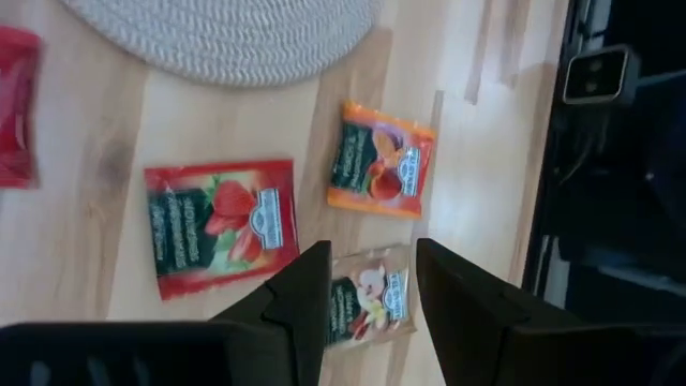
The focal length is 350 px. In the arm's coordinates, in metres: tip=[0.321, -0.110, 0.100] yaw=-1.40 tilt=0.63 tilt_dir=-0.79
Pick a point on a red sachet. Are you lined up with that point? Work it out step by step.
Red sachet: pixel (218, 223)
Spot straight below the gripper: (274, 231)
Gap right in the image ≈ -0.031 m
Gap up in the image ≈ 0.005 m
Image right, in the arm's axes = (cos(yaw), sin(yaw)) = (cos(-1.40), sin(-1.40)) = (0.170, -0.985)
Image up, in the arm's axes = (-sin(yaw), cos(yaw)) = (0.985, 0.170)
Move = gap right · image right + gap up · image up = -0.031 · (0.170, -0.985) + 0.005 · (0.985, 0.170) = (0.000, 0.031) m
New position = tip + move = (0.321, -0.110) + (0.000, 0.031) = (0.321, -0.079) m
Length of the move = √(0.000² + 0.031²) = 0.031 m
Lined up (within 0.02 m)? 0.031 ≥ 0.02, so no
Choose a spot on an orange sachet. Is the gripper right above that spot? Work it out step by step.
Orange sachet: pixel (382, 173)
Spot straight below the gripper: (274, 231)
Gap right in the image ≈ 0.073 m
Gap up in the image ≈ 0.034 m
Image right, in the arm's axes = (cos(yaw), sin(yaw)) = (cos(-1.40), sin(-1.40)) = (0.170, -0.985)
Image up, in the arm's axes = (-sin(yaw), cos(yaw)) = (0.985, 0.170)
Move = gap right · image right + gap up · image up = 0.073 · (0.170, -0.985) + 0.034 · (0.985, 0.170) = (0.046, -0.066) m
New position = tip + move = (0.321, -0.110) + (0.046, -0.066) = (0.367, -0.176) m
Length of the move = √(0.046² + (-0.066)²) = 0.080 m
Lined up (within 0.02 m)? 0.080 ≥ 0.02, so no
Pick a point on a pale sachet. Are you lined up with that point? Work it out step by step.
Pale sachet: pixel (368, 303)
Spot straight below the gripper: (274, 231)
Gap right in the image ≈ 0.065 m
Gap up in the image ≈ -0.052 m
Image right, in the arm's axes = (cos(yaw), sin(yaw)) = (cos(-1.40), sin(-1.40)) = (0.170, -0.985)
Image up, in the arm's axes = (-sin(yaw), cos(yaw)) = (0.985, 0.170)
Move = gap right · image right + gap up · image up = 0.065 · (0.170, -0.985) + (-0.052) · (0.985, 0.170) = (-0.040, -0.073) m
New position = tip + move = (0.321, -0.110) + (-0.040, -0.073) = (0.281, -0.183) m
Length of the move = √((-0.040)² + (-0.073)²) = 0.083 m
Lined up (within 0.02 m)? 0.083 ≥ 0.02, so no
